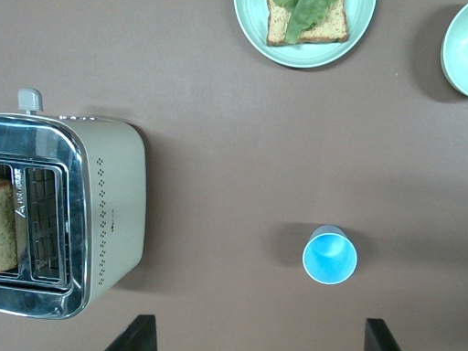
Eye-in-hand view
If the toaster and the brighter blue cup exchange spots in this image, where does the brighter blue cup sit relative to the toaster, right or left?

left

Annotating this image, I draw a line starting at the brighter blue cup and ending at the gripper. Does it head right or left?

left

